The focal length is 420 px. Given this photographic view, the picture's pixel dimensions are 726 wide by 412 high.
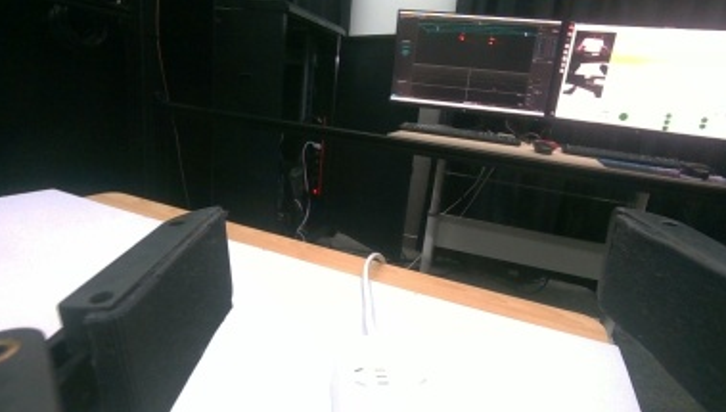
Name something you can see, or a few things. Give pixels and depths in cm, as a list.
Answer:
- strip [378,393]: 25.7 cm

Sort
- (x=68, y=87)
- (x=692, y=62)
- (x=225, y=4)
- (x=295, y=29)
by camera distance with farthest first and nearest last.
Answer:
(x=295, y=29) → (x=225, y=4) → (x=692, y=62) → (x=68, y=87)

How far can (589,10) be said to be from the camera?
5.998 feet

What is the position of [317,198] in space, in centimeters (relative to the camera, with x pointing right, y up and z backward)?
(-25.5, 4.4, -232.9)

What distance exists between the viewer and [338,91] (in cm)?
226.3

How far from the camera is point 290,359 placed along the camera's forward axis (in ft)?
1.079

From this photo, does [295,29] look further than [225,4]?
Yes

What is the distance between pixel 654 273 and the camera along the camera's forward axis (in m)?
0.079

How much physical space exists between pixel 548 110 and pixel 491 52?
0.314 meters

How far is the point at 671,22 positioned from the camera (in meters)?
1.716

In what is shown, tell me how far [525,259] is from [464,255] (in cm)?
40.7

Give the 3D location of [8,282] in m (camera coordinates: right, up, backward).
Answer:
(-0.329, -0.071, -0.389)

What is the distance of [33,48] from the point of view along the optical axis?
108.6 centimetres

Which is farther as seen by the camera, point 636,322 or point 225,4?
point 225,4

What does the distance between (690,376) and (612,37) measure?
170.9 cm

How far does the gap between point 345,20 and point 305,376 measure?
7.908 ft

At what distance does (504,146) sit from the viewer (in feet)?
4.649

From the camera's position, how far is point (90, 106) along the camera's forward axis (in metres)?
1.250
